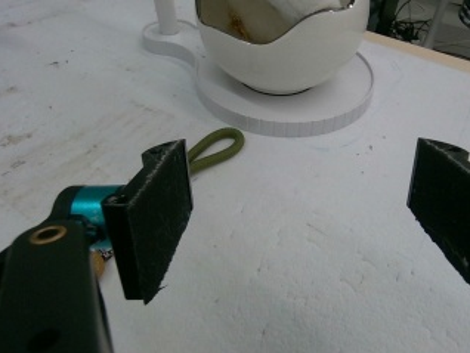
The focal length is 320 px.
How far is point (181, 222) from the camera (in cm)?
10.2
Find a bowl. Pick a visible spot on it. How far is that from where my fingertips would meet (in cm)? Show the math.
Where the fingertips would meet: pixel (299, 195), depth ≈ 11.2 cm
Bowl: pixel (284, 64), depth ≈ 22.5 cm
Forward = object depth - fingertip depth = 22.5 - 11.2 = 11.3 cm
Right of the fingertips ≈ -0.2 cm
Down from the fingertips ≈ -8.5 cm
Total distance = sqrt(forward^2 + right^2 + down^2) = sqrt(11.3^2 + (-0.2)^2 + (-8.5)^2) = 14.1 cm
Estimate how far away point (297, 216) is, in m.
0.203
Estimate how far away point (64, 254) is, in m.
0.062
